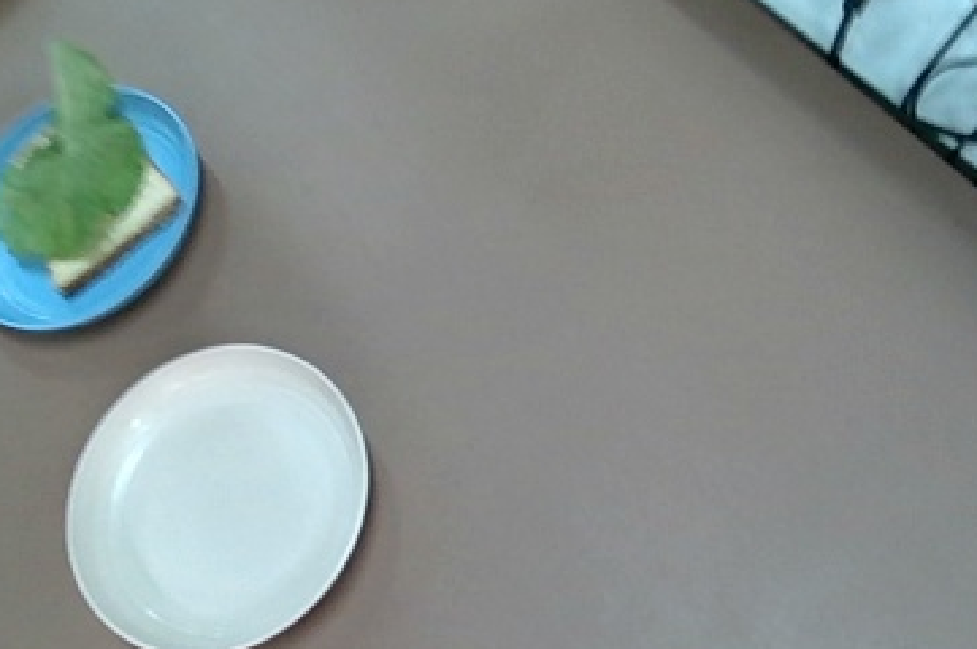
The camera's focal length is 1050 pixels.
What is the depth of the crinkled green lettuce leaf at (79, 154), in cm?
77.2
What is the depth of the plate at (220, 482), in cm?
63.3
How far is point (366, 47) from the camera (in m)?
0.750
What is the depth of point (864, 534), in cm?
54.3
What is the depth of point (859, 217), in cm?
60.4
